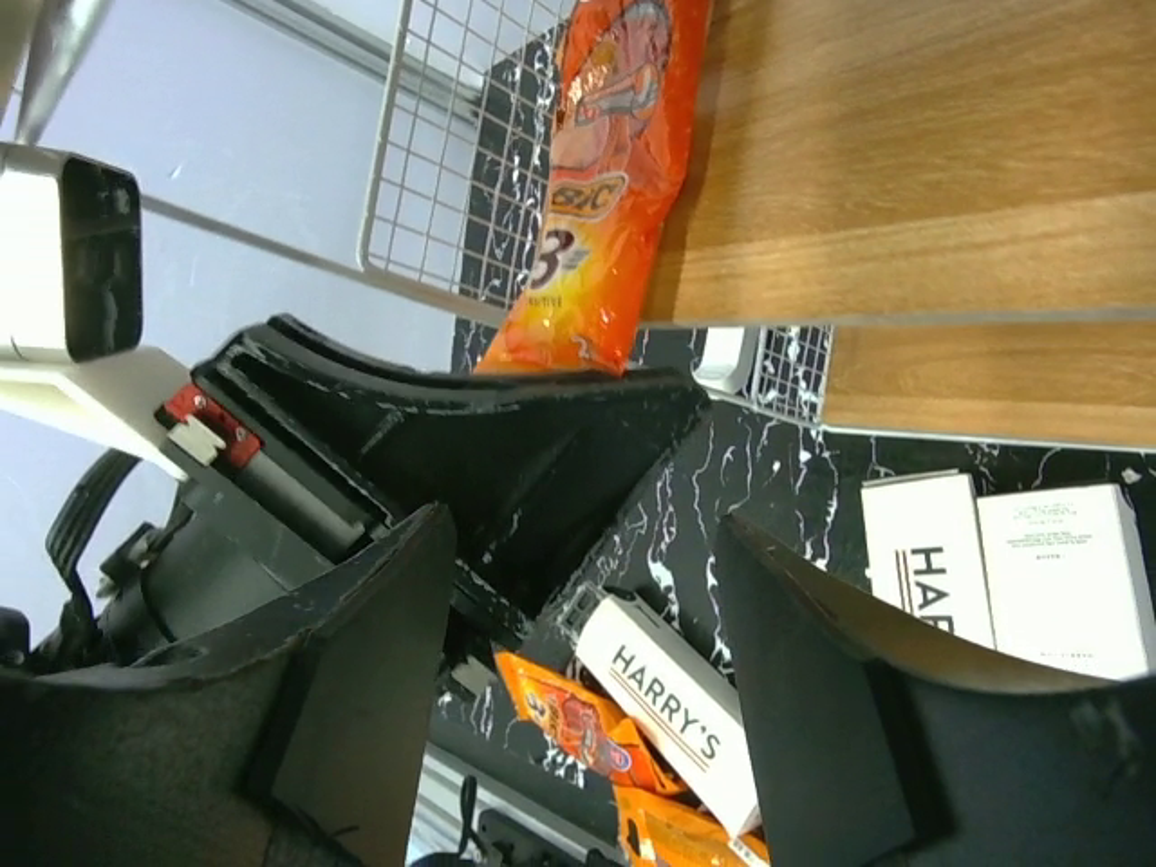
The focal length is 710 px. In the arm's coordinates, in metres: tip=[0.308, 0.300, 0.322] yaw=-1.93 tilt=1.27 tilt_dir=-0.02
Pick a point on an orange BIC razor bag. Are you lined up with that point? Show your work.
Orange BIC razor bag: pixel (633, 55)
Going straight down, the gripper lands at: (1010, 578)
Gap right in the picture ≈ -0.009 m
Gap up in the picture ≈ 0.150 m
Picture right, in the arm's axes = (cos(yaw), sin(yaw)) = (cos(-1.93), sin(-1.93)) = (-0.352, -0.936)
Picture up, in the arm's axes = (-sin(yaw), cos(yaw)) = (0.936, -0.352)
Move = gap right × picture right + gap up × picture up = -0.009 × (-0.352, -0.936) + 0.150 × (0.936, -0.352) = (0.144, -0.044) m
Goal = tip + move = (0.308, 0.300) + (0.144, -0.044) = (0.452, 0.256) m
Length of the move = √(0.144² + (-0.044)²) = 0.151 m
Lined up (within 0.02 m)? 0.151 ≥ 0.02, so no
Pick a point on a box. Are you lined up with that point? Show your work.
Box: pixel (925, 551)
Going straight down, the gripper lands at: (1010, 578)
Gap right in the picture ≈ -0.037 m
Gap up in the picture ≈ 0.016 m
Picture right, in the arm's axes = (cos(yaw), sin(yaw)) = (cos(-1.93), sin(-1.93)) = (-0.352, -0.936)
Picture up, in the arm's axes = (-sin(yaw), cos(yaw)) = (0.936, -0.352)
Move = gap right × picture right + gap up × picture up = -0.037 × (-0.352, -0.936) + 0.016 × (0.936, -0.352) = (0.028, 0.029) m
Goal = tip + move = (0.308, 0.300) + (0.028, 0.029) = (0.336, 0.329) m
Length of the move = √(0.028² + 0.029²) = 0.040 m
Lined up (within 0.02 m)? 0.040 ≥ 0.02, so no
